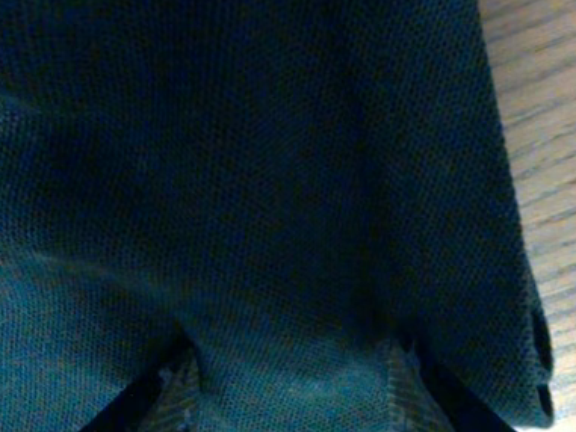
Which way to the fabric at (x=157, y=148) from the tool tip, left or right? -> left
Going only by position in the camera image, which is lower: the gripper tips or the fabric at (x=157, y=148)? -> the gripper tips
